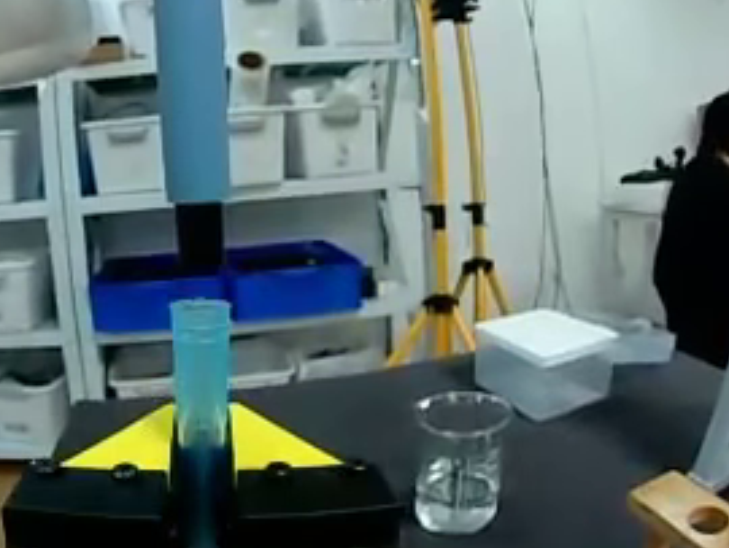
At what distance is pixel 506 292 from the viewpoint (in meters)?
2.626

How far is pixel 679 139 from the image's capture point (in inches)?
114.27

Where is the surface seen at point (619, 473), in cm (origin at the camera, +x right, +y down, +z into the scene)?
(21.0, 15.8, 40.1)

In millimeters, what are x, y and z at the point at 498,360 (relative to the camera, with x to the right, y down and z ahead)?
(139, 88, 568)

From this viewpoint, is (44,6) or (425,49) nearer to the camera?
(44,6)

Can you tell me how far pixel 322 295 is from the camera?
1.775m

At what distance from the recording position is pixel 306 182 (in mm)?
1748

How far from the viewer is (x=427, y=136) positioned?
175.2 centimetres

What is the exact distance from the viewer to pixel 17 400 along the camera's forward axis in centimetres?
161.5

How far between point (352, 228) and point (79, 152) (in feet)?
3.784

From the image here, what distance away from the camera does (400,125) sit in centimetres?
223.4

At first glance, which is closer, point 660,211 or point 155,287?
point 155,287

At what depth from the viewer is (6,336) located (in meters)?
1.539

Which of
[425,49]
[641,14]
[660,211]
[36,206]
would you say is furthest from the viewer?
[641,14]

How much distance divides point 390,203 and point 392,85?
18.86 inches

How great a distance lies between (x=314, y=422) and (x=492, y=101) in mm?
2231

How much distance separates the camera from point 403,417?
1.794ft

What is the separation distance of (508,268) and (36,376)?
2058 mm

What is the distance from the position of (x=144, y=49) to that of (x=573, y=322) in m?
1.577

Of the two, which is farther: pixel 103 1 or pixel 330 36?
pixel 103 1

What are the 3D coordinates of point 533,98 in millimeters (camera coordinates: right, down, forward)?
(835, -786, 2546)

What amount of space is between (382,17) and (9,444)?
6.362ft

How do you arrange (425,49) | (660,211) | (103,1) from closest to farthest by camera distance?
(425,49) → (103,1) → (660,211)
